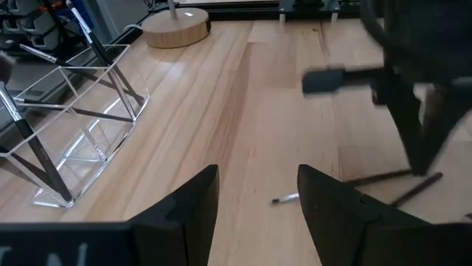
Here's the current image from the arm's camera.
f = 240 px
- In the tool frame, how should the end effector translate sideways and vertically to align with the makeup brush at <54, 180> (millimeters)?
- Left 179 millimeters, then down 58 millimeters.
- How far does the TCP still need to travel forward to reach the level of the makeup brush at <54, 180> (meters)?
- 0.093 meters.
